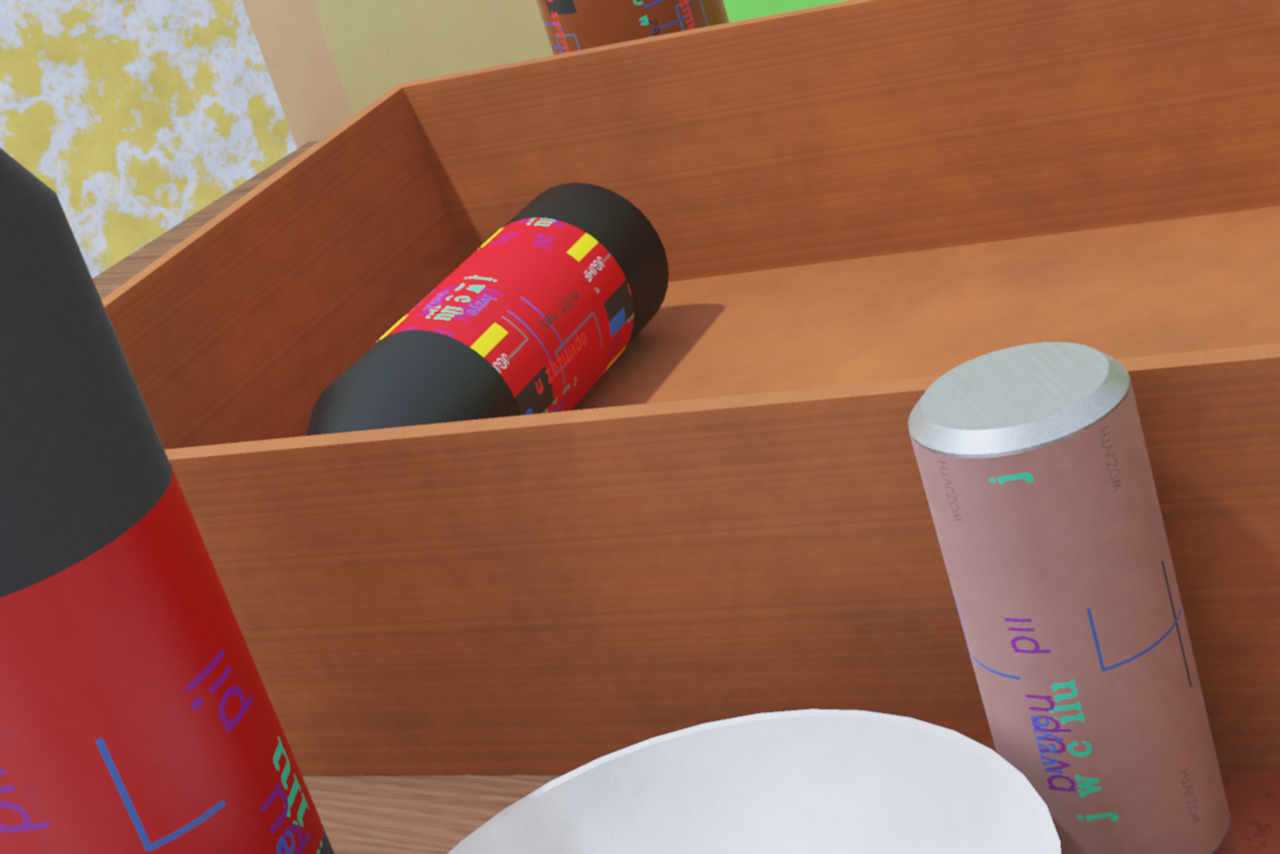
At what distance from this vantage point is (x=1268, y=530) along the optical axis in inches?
21.67

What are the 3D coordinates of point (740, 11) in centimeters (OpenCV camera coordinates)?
(6.0, -24.8, 132.3)

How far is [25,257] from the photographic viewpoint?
1.723 feet

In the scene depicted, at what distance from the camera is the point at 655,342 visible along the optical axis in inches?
39.05

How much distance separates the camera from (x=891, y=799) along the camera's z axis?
570 mm

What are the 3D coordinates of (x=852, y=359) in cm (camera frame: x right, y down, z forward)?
(8.7, -2.8, 90.8)

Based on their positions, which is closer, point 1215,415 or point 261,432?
point 1215,415

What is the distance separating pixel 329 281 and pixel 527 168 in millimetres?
119

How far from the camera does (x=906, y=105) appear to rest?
966 millimetres

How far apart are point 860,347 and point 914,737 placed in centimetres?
37.1

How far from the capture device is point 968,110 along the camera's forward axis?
95.6 cm

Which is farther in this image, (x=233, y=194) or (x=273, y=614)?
(x=233, y=194)

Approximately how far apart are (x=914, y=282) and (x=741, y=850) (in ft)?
1.400

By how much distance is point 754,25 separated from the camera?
977 millimetres

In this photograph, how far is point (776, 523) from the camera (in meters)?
0.609

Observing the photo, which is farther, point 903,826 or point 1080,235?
point 1080,235

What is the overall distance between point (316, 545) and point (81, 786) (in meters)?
0.145
